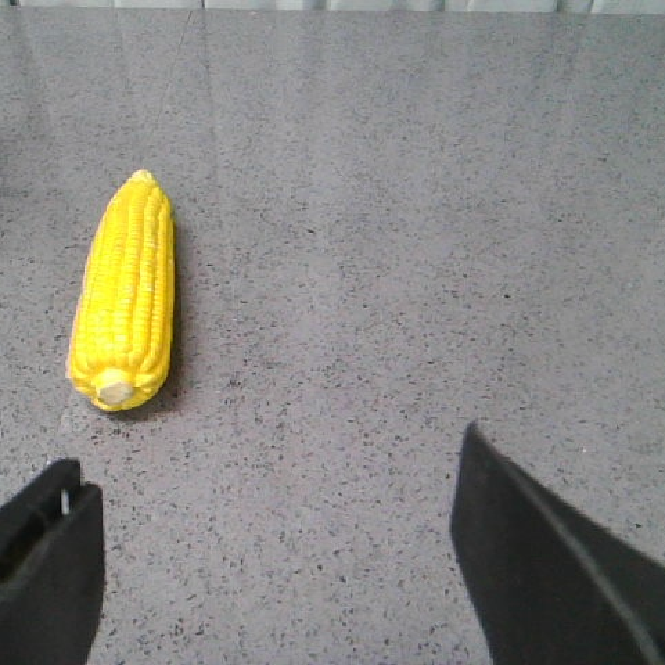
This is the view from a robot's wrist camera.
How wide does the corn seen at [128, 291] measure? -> 4.7 cm
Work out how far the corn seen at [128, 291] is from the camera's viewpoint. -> 33.4 cm
